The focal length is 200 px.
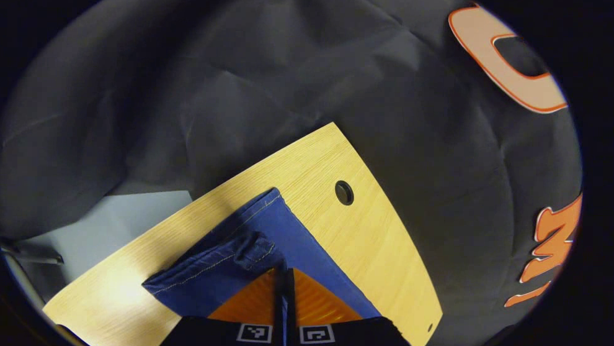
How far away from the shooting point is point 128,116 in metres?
0.33

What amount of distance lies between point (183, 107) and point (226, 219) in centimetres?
43.3

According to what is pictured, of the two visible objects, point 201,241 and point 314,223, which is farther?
point 314,223

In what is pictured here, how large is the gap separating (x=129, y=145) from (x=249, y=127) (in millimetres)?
394

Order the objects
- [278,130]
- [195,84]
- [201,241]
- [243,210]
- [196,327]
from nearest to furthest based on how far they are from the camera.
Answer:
[196,327] → [201,241] → [243,210] → [195,84] → [278,130]

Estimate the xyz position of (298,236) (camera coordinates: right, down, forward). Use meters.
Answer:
(-0.012, 0.107, 0.280)

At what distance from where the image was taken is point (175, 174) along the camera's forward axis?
727 millimetres

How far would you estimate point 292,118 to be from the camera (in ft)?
1.66

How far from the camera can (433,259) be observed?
0.50m

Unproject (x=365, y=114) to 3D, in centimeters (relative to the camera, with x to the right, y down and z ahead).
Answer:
(13.0, -14.6, 40.8)

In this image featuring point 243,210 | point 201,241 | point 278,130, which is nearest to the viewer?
point 201,241

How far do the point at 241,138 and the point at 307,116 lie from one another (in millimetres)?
222

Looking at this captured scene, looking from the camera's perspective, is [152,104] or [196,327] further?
[152,104]

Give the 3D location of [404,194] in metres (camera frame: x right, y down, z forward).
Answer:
(0.250, 0.058, 0.461)

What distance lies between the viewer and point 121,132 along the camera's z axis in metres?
0.35

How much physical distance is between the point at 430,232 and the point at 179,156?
0.89 m

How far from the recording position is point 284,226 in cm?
27.6

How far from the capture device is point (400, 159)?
419mm

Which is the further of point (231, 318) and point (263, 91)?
point (263, 91)

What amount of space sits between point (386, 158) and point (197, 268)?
0.44 metres

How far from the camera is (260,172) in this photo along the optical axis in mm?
303

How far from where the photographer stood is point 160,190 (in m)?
0.80

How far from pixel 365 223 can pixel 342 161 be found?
0.540 ft
